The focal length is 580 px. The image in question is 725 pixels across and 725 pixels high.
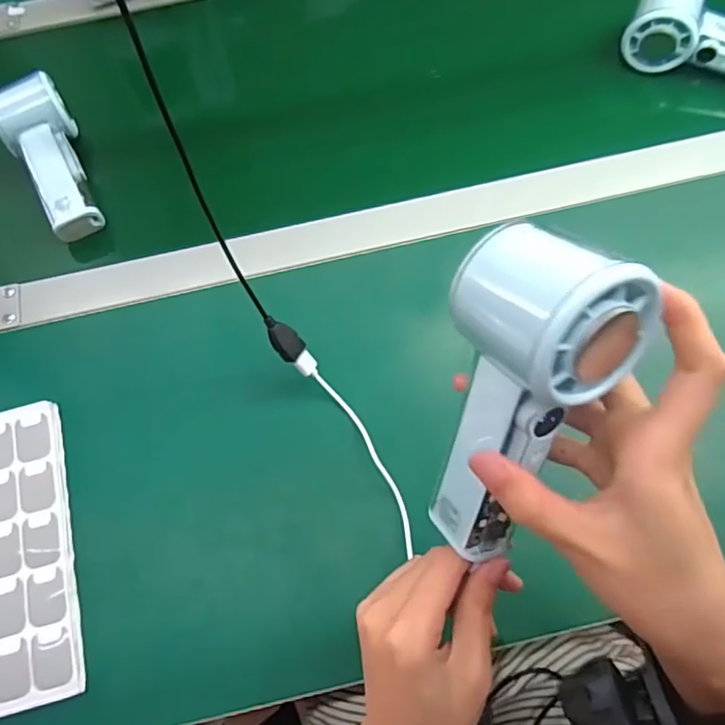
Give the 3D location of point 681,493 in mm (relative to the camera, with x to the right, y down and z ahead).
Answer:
(115, 48, 224)

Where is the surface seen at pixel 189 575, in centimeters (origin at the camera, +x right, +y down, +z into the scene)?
(-11.8, 14.5, 38.8)

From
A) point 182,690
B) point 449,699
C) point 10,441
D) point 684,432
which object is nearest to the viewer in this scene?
point 684,432

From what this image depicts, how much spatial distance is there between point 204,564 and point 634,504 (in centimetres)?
27.7

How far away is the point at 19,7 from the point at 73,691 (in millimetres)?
645

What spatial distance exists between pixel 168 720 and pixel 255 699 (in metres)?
0.06

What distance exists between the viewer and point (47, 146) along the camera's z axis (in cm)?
47.9

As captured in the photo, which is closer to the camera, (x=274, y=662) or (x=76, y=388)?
(x=274, y=662)

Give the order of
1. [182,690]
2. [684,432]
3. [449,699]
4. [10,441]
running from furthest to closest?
[10,441] → [182,690] → [449,699] → [684,432]

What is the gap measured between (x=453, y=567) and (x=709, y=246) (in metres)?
0.36

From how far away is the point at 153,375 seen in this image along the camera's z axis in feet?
1.45

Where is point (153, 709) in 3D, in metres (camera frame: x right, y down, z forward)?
(-0.132, 0.218, 0.359)

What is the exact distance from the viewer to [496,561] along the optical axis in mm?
290

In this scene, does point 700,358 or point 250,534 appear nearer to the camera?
point 700,358

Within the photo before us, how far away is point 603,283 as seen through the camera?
0.20 m

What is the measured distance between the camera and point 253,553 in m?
0.39

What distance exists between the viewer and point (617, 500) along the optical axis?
0.23m

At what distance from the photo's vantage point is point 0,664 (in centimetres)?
35.2

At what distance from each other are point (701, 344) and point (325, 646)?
0.909ft

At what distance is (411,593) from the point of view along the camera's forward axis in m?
0.28

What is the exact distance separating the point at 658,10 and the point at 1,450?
646 mm

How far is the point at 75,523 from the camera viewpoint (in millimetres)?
389
